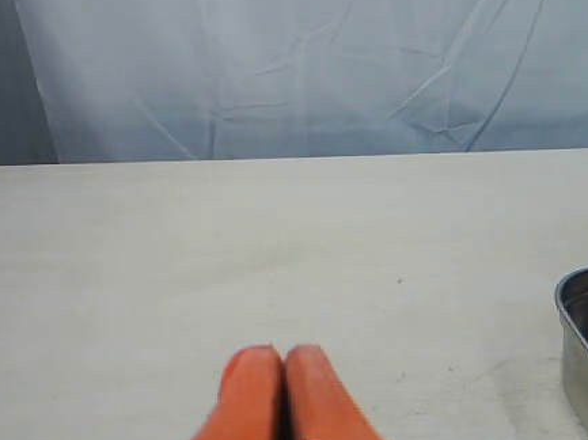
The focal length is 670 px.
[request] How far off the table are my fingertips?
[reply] 19.4 cm
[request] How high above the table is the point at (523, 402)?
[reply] 0.0 cm
